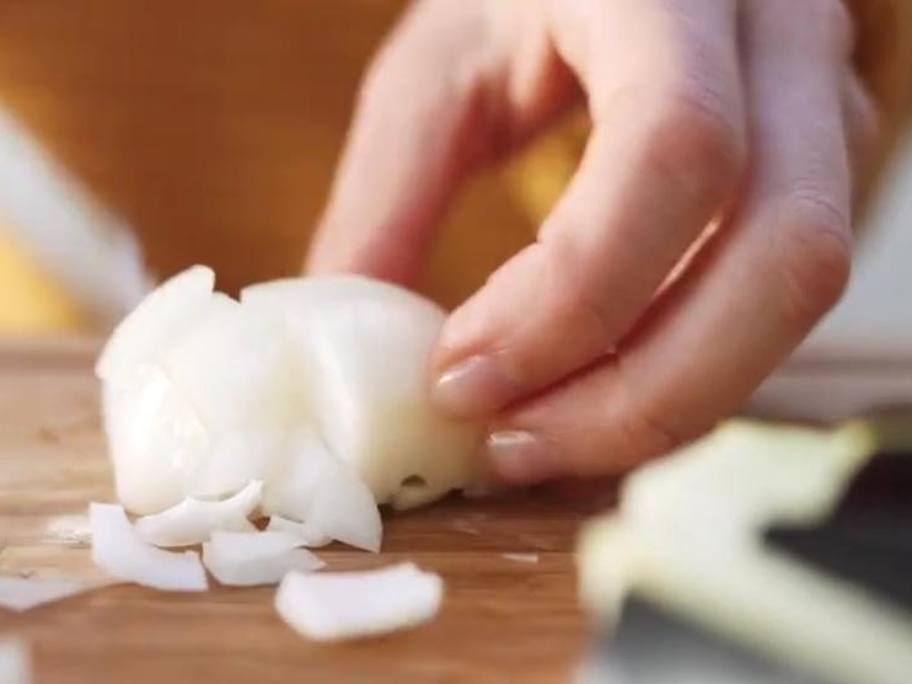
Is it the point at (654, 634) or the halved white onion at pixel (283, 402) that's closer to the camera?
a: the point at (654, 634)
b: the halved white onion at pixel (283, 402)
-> a
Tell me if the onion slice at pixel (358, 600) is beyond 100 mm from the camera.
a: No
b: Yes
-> b
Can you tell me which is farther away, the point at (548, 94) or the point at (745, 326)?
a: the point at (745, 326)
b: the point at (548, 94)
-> b
